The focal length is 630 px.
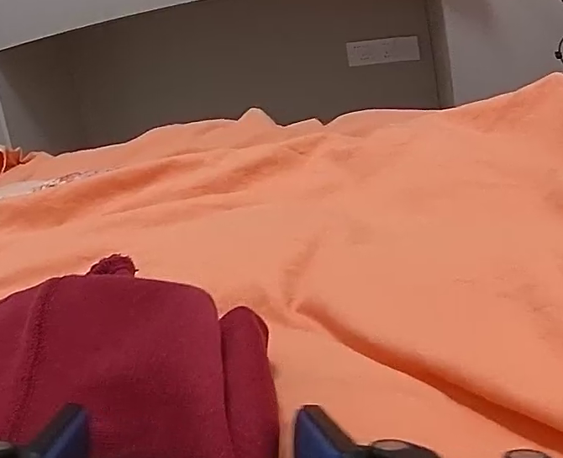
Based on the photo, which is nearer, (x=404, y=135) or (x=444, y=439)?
(x=444, y=439)

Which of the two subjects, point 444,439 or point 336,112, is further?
point 336,112

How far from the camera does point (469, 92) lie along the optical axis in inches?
65.71

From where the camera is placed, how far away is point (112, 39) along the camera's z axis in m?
2.27

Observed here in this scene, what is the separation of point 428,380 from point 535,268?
0.09 meters

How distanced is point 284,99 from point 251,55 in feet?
0.67

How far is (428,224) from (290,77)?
1950 mm

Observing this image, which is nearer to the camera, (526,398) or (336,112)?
(526,398)

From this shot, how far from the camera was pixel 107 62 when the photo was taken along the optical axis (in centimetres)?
230.2

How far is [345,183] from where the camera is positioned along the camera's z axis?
1.608 feet

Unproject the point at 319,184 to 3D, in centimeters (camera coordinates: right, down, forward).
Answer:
(3.1, -3.5, 49.7)

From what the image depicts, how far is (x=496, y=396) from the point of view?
218 mm

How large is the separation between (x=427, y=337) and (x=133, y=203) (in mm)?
334

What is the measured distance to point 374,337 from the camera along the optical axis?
0.878 feet

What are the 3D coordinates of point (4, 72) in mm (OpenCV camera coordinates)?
(-916, -542, 1915)

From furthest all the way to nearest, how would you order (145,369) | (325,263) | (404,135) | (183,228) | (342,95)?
(342,95) → (404,135) → (183,228) → (325,263) → (145,369)

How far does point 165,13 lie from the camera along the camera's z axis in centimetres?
220.3

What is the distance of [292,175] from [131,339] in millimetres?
362

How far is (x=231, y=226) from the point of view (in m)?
0.44

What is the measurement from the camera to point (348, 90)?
2230mm

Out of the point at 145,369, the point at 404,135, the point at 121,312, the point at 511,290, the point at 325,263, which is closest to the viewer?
the point at 145,369

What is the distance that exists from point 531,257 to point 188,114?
2.15 meters

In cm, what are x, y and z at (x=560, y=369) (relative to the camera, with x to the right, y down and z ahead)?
(10.8, 5.1, 21.9)
